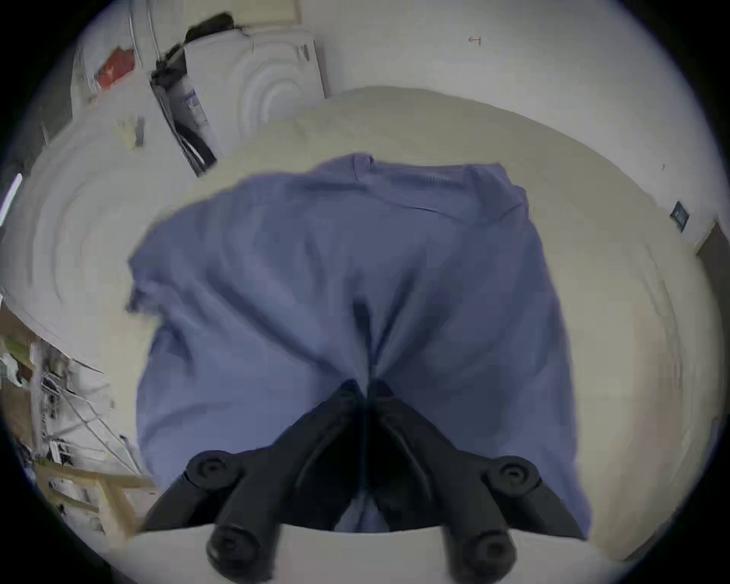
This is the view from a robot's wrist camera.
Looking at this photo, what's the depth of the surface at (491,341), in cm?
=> From where the picture was taken, the surface at (491,341) is about 13.4cm away.
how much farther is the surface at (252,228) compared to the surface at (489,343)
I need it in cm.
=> Relative to the surface at (489,343), the surface at (252,228) is further back by 5.6cm.
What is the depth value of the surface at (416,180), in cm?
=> Looking through the camera, the surface at (416,180) is about 19.7cm away.
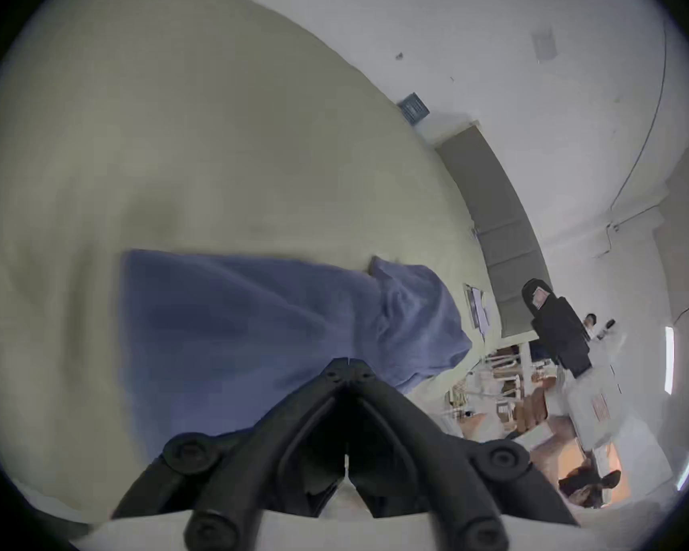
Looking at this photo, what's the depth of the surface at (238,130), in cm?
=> From where the picture was taken, the surface at (238,130) is about 18.8cm away.
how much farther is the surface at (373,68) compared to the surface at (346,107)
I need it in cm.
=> Relative to the surface at (346,107), the surface at (373,68) is further back by 32.0cm.
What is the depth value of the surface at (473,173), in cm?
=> Looking through the camera, the surface at (473,173) is about 96.6cm away.
